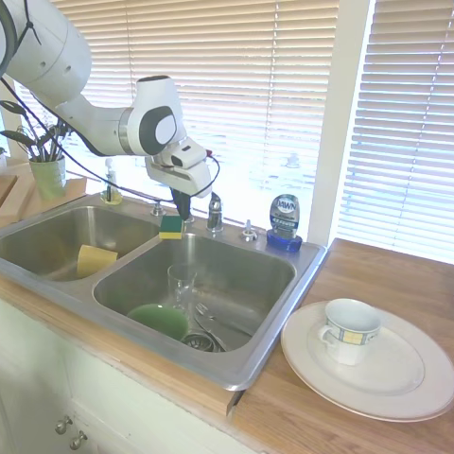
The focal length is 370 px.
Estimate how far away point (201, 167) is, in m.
0.777
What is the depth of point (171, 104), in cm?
73.0
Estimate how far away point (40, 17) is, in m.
0.435
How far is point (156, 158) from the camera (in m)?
0.801
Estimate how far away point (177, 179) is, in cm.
83.2
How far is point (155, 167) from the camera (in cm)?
88.5
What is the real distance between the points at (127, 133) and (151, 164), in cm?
22.3
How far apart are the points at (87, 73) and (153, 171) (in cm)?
39.8
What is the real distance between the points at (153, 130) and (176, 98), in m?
0.116
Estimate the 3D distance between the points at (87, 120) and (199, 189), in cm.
26.2
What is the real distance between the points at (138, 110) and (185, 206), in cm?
29.0
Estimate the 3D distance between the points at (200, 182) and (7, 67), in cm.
46.8
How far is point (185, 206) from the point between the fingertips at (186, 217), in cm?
4.4
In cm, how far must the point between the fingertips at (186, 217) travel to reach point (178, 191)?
8.6
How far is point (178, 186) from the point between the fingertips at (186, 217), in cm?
11.2
